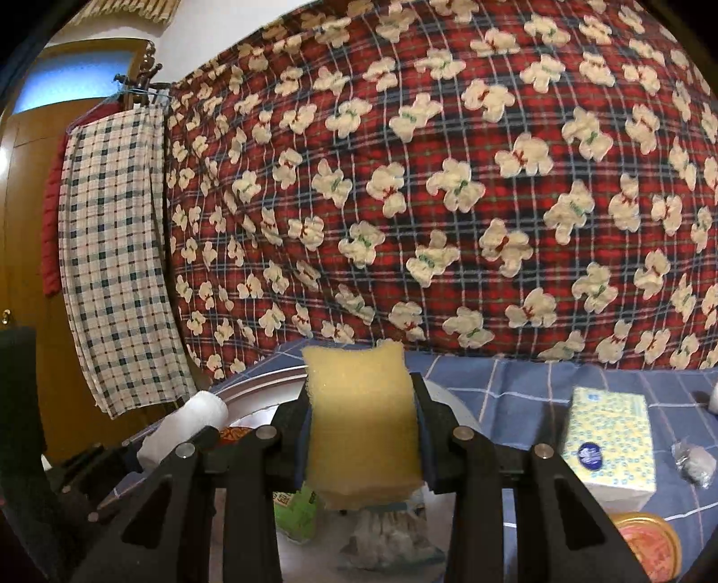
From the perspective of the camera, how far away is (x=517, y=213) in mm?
296

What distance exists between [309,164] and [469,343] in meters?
0.39

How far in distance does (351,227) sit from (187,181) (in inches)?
22.55

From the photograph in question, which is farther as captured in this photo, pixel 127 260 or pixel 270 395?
pixel 127 260

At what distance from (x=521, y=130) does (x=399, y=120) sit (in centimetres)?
16.9

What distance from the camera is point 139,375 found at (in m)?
0.65

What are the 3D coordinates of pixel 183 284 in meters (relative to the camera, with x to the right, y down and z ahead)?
(-0.531, -0.073, 0.695)

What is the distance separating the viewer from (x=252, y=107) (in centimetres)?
43.0

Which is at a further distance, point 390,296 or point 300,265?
point 300,265

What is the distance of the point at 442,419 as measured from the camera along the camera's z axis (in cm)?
8.6

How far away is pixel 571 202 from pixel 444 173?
0.18 meters

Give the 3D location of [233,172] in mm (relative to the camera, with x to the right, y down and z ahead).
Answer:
(-273, -289, 489)

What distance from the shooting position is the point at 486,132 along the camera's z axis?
27.6cm

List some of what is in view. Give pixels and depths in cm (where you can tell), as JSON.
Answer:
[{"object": "orange lid", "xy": [646, 538]}, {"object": "tissue pack", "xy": [610, 444]}, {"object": "yellow sponge", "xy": [359, 417], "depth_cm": 9.2}, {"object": "green packet", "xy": [299, 511], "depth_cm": 15.1}]

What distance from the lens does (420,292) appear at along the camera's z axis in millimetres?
398

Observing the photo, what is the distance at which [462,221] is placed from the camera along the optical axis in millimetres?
332

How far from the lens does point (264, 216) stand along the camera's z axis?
477 mm

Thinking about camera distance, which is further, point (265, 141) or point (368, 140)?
point (265, 141)
